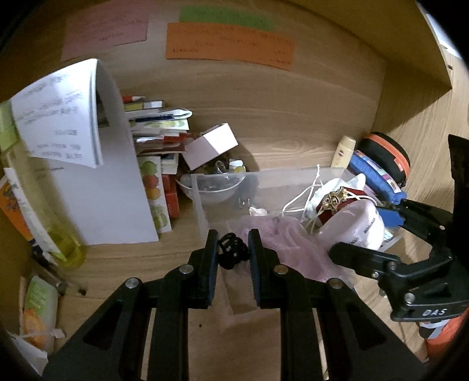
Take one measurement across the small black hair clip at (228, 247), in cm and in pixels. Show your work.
True span: about 2.1 cm
Endpoints: (222, 236), (238, 264)
Span in the image = sqrt((238 - 222)^2 + (264 - 236)^2) = 32 px
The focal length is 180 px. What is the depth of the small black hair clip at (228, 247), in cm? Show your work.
Distance from the camera = focal length * true span / span in the image = 180 * 2.1 / 32 = 11.8 cm
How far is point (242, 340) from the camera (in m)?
0.131
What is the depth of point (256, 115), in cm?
29.5
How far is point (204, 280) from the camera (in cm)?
7.2
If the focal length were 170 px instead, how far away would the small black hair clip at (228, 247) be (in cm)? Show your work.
Distance from the camera = focal length * true span / span in the image = 170 * 2.1 / 32 = 11.2 cm
